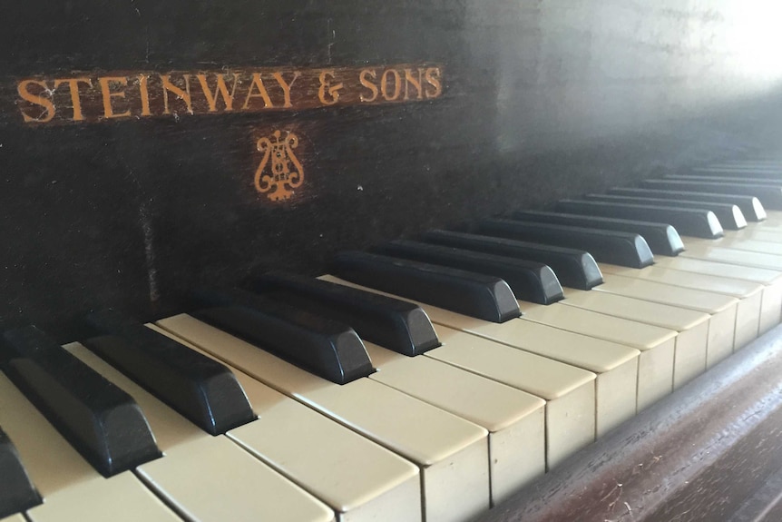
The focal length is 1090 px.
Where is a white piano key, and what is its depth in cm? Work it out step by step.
Location: (561, 349)
Edges: (321, 278), (637, 387)
Size in the image = √((637 - 321)² + (387 - 278)²) = 334 px
Actual size ≈ 11.8 cm
Depth = focal length · actual size / size in the image = 1090 · 11.8 / 334 = 38.5 cm
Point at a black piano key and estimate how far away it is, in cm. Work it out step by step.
Location: (356, 311)
Edges: (260, 277), (438, 340)
Size in the image = √((438 - 260)² + (340 - 277)²) = 189 px
Actual size ≈ 7.1 cm
Depth = focal length · actual size / size in the image = 1090 · 7.1 / 189 = 40.9 cm
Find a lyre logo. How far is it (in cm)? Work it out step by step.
Location: (278, 166)
Edges: (277, 201), (279, 132)
Size in the image = √((279 - 277)² + (201 - 132)²) = 69 px
Actual size ≈ 2.9 cm
Depth = focal length · actual size / size in the image = 1090 · 2.9 / 69 = 45.8 cm
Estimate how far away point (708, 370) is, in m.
0.418
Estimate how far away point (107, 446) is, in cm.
32.3
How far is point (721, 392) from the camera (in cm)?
40.8
